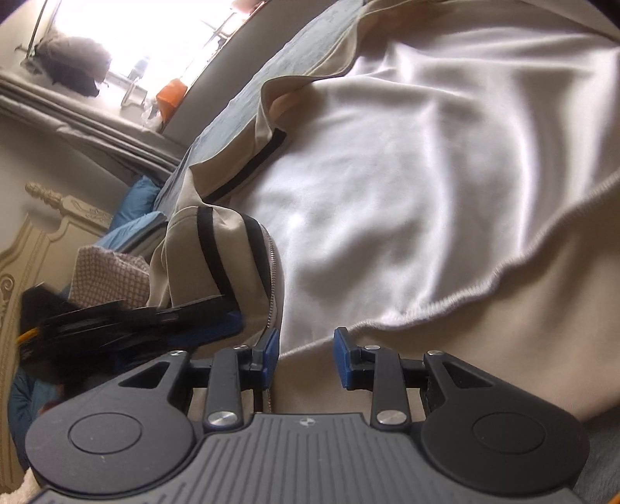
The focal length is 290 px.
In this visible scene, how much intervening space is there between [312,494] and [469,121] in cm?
20.7

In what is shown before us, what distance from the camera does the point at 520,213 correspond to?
11.9 centimetres

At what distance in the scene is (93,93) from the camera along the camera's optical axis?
4.023ft

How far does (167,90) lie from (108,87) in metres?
0.701

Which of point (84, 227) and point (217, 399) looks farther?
point (84, 227)

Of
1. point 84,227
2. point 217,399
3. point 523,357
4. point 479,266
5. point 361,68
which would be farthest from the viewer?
point 84,227

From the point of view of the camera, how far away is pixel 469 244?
0.137m

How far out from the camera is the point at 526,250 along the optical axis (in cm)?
11.1

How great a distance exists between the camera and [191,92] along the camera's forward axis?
129.3 cm

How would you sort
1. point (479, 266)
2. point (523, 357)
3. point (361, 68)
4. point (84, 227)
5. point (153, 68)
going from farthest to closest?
point (153, 68), point (84, 227), point (361, 68), point (479, 266), point (523, 357)

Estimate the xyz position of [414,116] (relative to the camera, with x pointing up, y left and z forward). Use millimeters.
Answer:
(118, -82, 192)

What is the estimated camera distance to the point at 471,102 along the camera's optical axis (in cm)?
15.5

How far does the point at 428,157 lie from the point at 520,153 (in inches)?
2.54

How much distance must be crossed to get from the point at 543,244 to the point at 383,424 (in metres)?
0.117

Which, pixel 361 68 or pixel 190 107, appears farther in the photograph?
pixel 190 107

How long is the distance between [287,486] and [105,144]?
70.04 inches

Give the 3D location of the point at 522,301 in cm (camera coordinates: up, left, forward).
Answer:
(-1.6, -10.1, 10.9)

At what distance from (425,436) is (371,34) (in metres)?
0.392

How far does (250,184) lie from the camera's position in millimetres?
365

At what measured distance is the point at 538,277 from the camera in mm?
105

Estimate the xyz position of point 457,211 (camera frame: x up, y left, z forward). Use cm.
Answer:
(3.2, -8.5, 14.7)

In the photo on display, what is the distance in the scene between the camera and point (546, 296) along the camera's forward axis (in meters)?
0.100

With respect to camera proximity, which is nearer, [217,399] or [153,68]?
[217,399]
